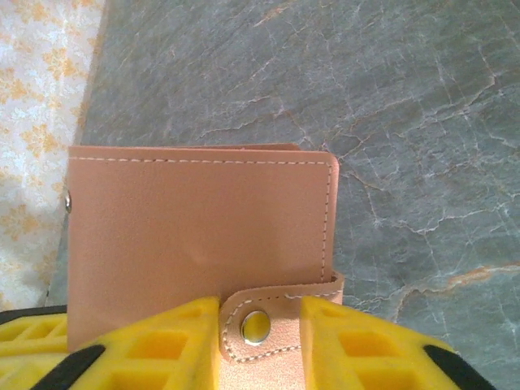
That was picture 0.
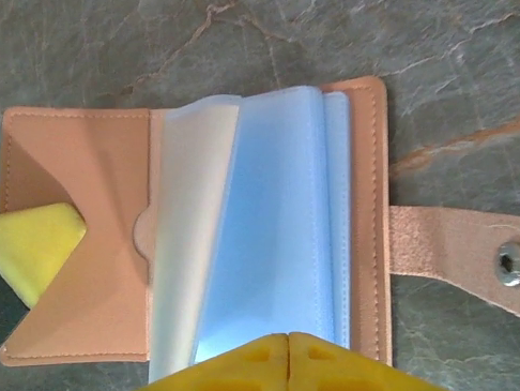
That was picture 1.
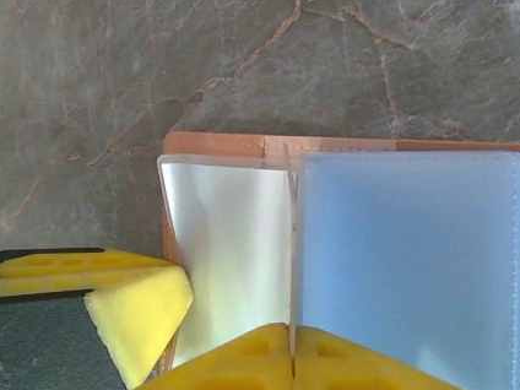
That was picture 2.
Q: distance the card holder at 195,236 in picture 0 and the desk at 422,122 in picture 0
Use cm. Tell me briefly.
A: The distance is about 16.0 cm.
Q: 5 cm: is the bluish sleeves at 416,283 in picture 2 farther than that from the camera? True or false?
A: true
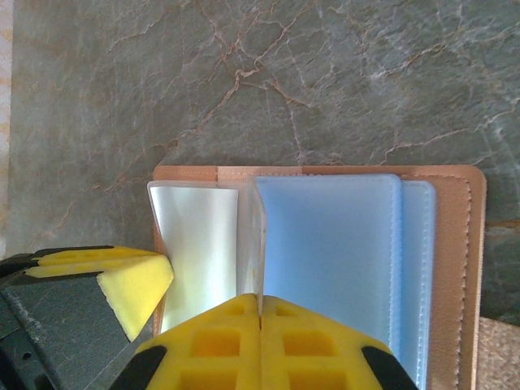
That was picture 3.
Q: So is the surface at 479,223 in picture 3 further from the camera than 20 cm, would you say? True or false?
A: false
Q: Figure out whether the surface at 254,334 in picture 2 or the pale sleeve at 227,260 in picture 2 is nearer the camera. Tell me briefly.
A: The surface at 254,334 in picture 2, by the look of it.
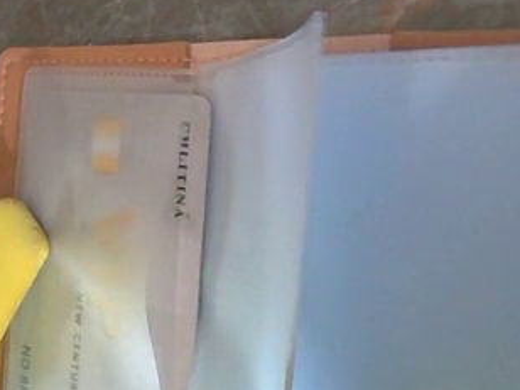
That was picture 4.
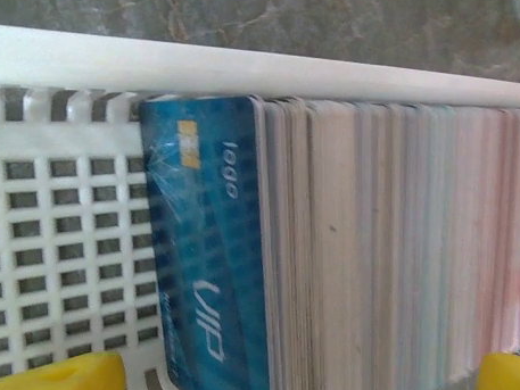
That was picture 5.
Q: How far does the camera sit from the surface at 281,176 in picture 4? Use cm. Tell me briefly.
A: 10.9 cm, roughly.
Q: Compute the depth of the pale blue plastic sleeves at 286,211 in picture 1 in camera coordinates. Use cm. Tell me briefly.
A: It's about 13.6 cm away.
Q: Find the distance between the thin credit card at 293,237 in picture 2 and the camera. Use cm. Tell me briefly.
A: 13.9 cm.
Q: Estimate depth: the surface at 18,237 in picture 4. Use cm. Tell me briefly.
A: Its depth is about 14.0 cm.
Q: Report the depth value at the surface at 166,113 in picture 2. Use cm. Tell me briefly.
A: It's about 19.9 cm away.
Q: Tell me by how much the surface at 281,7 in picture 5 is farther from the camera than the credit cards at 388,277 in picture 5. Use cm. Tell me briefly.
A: The surface at 281,7 in picture 5 is 3.9 cm farther back.
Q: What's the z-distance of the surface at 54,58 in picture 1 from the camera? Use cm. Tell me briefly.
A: 24.1 cm, roughly.
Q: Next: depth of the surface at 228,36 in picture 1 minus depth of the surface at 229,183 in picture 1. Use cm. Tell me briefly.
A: Around 4.1 cm deeper.
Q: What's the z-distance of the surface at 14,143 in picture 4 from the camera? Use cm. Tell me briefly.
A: 15.7 cm or so.
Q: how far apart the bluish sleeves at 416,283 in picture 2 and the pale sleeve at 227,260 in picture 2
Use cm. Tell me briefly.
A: Estimated: 7.5 cm.
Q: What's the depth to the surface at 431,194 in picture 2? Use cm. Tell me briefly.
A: Around 10.4 cm.
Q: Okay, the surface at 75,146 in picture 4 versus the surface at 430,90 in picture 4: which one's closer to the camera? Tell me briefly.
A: I'd say the surface at 430,90 in picture 4.
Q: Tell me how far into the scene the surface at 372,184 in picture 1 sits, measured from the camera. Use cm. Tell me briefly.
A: It's roughly 13.1 cm from the lens.
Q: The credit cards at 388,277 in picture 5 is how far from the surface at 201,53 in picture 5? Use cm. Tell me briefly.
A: About 6.8 cm.
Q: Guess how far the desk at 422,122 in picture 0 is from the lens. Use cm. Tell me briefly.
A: That's 18.8 cm.
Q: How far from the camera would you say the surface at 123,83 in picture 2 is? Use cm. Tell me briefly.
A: 22.4 cm, roughly.
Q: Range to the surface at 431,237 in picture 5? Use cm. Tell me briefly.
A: Estimated at 11.4 cm.
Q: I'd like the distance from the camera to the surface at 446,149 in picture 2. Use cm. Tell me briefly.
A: I'd estimate 11.1 cm.
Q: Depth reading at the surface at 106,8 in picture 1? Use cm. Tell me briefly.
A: 21.8 cm from the camera.
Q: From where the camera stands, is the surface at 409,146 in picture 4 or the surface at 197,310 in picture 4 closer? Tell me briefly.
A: Pretty sure it's the surface at 409,146 in picture 4.
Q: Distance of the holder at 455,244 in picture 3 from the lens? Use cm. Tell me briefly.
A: Looks like 9.1 cm.
